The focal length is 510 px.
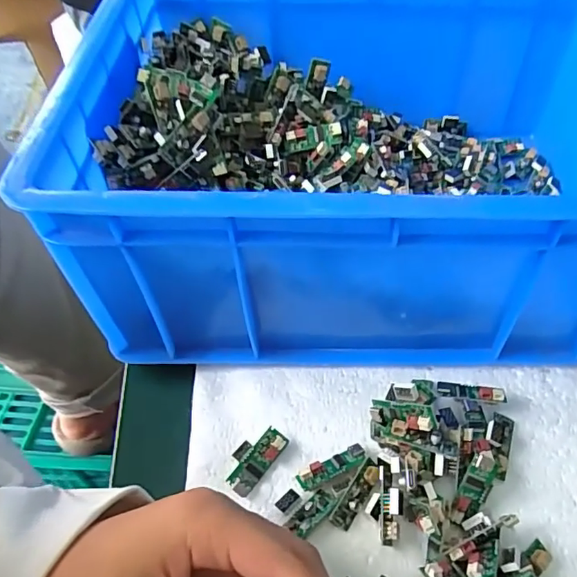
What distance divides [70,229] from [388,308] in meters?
0.17

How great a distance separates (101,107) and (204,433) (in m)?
0.19

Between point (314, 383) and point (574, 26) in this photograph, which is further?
point (574, 26)

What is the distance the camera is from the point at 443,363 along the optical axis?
11.95 inches

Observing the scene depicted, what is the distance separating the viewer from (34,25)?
125.2 cm

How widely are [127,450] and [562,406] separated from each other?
0.27 metres

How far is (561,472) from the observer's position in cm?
25.9

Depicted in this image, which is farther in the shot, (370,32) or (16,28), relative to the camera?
(16,28)

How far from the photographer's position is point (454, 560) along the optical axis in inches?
8.77

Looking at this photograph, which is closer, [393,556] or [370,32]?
[393,556]

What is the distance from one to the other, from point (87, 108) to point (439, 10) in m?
0.26

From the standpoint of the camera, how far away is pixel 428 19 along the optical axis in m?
0.39

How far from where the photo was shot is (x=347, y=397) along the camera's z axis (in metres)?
0.30

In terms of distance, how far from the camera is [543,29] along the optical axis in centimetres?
38.5

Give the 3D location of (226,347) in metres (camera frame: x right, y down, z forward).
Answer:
(-0.037, 0.039, 0.318)

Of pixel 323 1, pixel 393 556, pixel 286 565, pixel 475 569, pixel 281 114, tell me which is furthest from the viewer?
pixel 323 1

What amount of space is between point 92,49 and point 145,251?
0.14 meters

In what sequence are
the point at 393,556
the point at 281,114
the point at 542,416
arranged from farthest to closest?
the point at 281,114 > the point at 542,416 > the point at 393,556

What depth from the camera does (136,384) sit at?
1.049 feet

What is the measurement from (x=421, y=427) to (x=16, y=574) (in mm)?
185

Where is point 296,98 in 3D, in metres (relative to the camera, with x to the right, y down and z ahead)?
(0.008, -0.126, 0.366)

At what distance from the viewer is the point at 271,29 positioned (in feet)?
1.37

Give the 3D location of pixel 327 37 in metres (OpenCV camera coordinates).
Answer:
(0.033, -0.192, 0.423)
